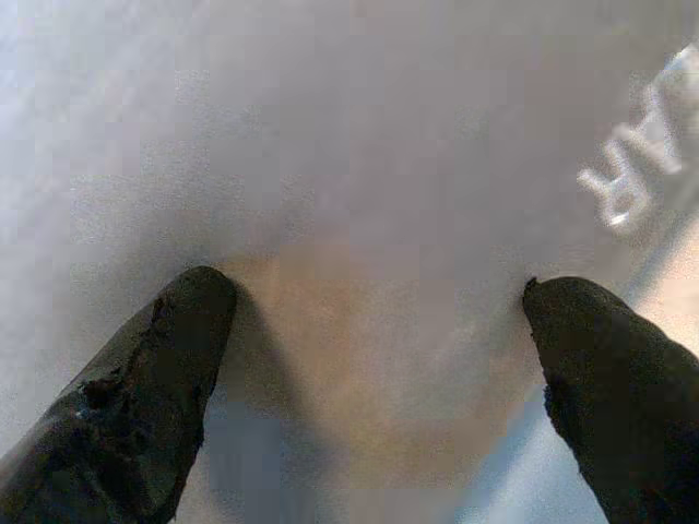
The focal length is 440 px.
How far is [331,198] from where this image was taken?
0.10 meters

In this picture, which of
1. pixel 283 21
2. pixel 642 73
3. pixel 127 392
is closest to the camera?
pixel 127 392

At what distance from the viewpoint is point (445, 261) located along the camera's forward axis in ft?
0.34

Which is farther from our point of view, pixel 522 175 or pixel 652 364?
pixel 522 175

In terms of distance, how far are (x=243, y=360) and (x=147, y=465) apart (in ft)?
0.12

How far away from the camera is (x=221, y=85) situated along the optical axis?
8.5 cm

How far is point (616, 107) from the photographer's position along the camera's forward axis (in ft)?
0.37

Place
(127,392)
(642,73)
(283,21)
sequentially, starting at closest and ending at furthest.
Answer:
(127,392), (283,21), (642,73)

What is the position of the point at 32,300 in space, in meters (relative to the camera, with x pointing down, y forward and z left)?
(0.009, 0.084, 0.060)

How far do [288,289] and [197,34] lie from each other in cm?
5.4

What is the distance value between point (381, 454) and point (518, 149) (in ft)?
0.26

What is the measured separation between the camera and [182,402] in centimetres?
7.0

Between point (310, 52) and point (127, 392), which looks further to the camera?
point (310, 52)

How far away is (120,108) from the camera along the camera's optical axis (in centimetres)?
8.4

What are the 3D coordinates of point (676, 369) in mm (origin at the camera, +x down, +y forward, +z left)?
(17, 65, -49)

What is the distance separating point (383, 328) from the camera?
4.17 inches

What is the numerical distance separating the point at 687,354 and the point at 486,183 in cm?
5.4

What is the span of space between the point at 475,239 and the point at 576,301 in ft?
0.09

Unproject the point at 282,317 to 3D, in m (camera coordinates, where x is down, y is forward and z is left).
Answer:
(0.014, 0.099, 0.015)

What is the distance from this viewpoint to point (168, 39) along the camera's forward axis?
0.08 meters

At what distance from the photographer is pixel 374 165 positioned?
0.324ft

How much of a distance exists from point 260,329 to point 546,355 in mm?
61

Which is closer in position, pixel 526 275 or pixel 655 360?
pixel 655 360
